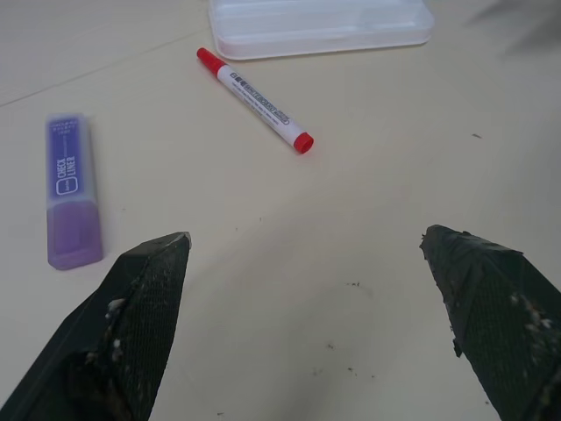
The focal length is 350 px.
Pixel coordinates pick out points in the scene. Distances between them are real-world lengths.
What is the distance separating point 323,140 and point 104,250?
0.169 m

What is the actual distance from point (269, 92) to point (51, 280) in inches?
8.20

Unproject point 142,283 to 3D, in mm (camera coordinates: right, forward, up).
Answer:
(-28, 69, -14)

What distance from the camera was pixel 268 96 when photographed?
28.6 cm

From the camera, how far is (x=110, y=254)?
0.700 ft

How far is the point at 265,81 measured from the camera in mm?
296

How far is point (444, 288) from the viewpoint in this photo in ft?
0.299

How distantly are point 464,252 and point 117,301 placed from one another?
0.077m

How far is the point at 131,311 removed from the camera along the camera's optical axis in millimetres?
64

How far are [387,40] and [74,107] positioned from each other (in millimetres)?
282

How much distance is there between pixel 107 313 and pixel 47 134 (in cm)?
22.5

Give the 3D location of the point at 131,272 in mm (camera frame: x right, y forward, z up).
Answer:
(-30, 71, -12)

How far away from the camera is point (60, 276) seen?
0.208 meters

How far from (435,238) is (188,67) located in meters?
0.275

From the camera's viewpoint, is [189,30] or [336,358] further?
[189,30]

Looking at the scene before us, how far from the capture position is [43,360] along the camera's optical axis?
0.056 meters

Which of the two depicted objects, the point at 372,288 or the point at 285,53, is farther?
the point at 285,53

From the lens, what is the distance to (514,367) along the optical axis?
0.215 ft

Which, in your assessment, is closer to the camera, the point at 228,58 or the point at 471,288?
the point at 471,288

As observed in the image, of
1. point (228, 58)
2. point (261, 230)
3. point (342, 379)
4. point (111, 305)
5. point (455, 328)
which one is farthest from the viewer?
point (228, 58)

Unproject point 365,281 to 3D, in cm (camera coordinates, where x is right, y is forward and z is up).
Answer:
(4.9, 20.1, -4.0)

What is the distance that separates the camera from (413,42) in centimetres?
33.1

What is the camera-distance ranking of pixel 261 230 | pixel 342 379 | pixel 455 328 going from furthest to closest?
pixel 261 230 > pixel 342 379 > pixel 455 328
